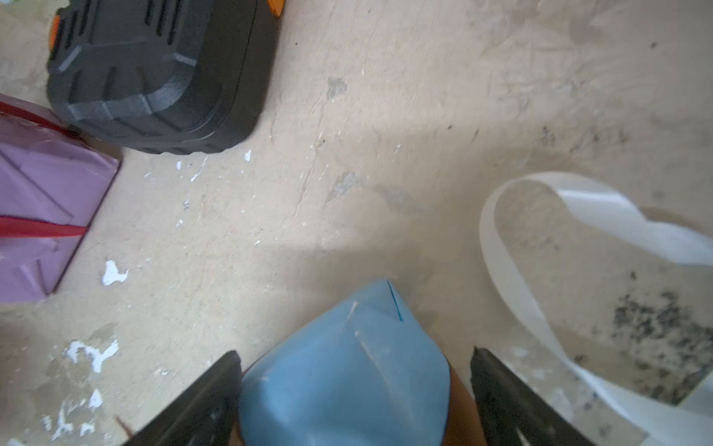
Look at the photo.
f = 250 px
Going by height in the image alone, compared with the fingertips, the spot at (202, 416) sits lower.
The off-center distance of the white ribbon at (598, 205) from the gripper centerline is 13.0 cm to the right.
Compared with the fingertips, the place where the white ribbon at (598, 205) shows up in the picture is higher.
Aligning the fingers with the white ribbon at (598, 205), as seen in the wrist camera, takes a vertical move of 3.5 cm up.
